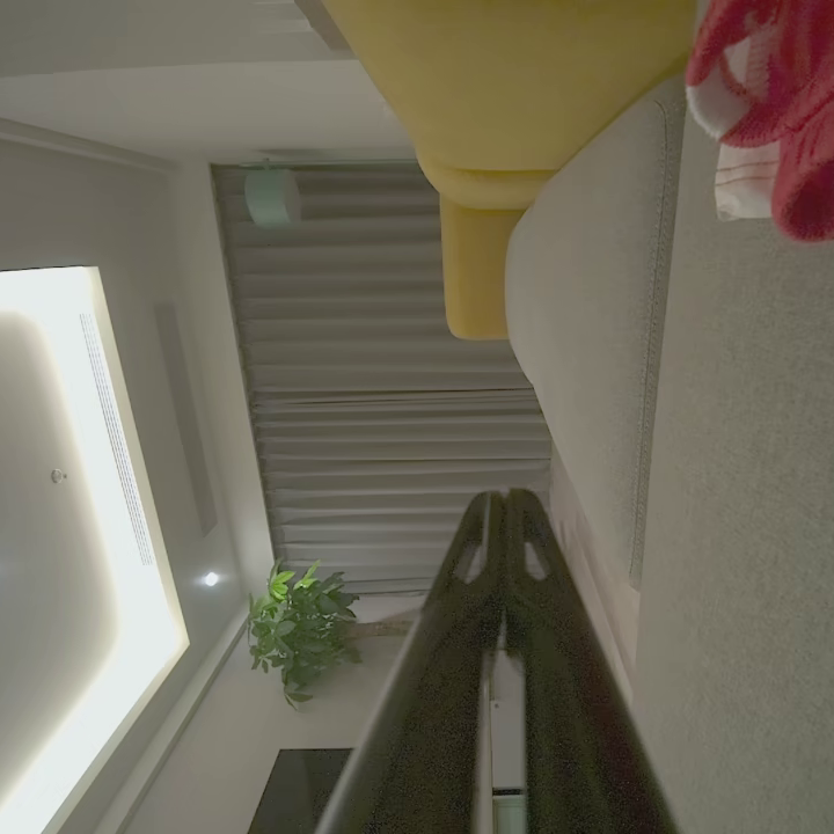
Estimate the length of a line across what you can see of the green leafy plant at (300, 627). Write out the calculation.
True span: about 70.3 cm
Endpoints: (254, 663), (347, 592)
Span in the image = sqrt((347 - 254)^2 + (663 - 592)^2) = 117 px
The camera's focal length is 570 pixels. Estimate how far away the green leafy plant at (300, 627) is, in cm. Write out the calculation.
Distance = focal length * true span / span in the image = 570 * 70.3 / 117 = 342.5 cm
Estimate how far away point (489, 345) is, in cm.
372.3
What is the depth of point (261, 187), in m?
2.812
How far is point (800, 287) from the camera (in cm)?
20.5
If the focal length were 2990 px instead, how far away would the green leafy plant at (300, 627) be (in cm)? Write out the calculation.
Distance = focal length * true span / span in the image = 2990 * 70.3 / 117 = 1796.6 cm
